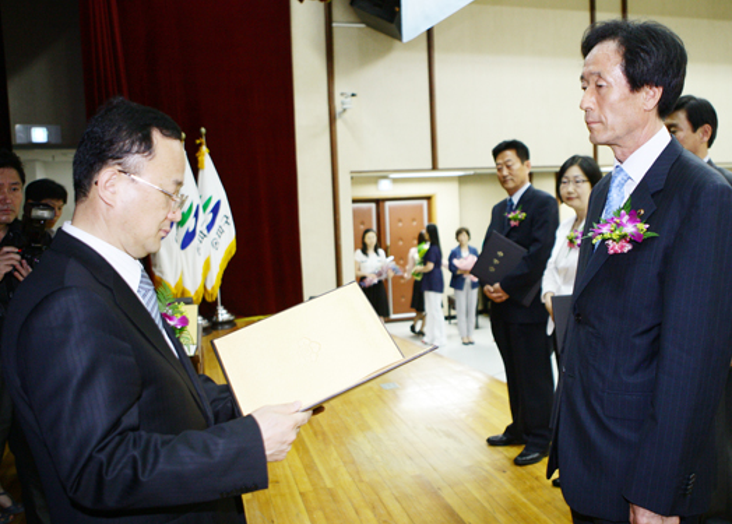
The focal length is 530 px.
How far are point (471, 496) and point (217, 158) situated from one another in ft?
14.8

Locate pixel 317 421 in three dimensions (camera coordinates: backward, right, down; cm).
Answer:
(-363, -34, 111)

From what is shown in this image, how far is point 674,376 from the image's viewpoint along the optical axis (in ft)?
3.36

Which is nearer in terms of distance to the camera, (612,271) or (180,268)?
(612,271)

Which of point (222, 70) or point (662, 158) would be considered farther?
point (222, 70)

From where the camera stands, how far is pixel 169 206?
1019 mm

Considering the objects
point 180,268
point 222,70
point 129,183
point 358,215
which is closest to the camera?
point 129,183

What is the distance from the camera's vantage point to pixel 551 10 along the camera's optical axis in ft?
21.6

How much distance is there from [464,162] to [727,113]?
3.92m

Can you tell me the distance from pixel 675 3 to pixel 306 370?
8.08 meters

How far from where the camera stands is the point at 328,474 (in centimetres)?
275

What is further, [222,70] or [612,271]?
[222,70]

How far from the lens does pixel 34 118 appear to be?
454 cm

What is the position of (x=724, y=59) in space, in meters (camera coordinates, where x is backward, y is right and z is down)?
(-7.20, 4.84, -2.73)

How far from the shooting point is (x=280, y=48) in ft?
19.0

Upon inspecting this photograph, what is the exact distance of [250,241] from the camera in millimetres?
5856

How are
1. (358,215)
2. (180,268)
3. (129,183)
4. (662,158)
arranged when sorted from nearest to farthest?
(129,183) → (662,158) → (180,268) → (358,215)

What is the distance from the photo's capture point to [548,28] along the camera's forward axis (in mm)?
6596

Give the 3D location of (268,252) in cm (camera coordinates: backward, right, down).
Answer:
(-589, -109, -11)

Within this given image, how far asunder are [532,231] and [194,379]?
7.15 feet

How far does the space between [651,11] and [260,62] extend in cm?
509

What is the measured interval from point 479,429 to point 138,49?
15.9 ft

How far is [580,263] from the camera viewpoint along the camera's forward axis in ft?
4.45
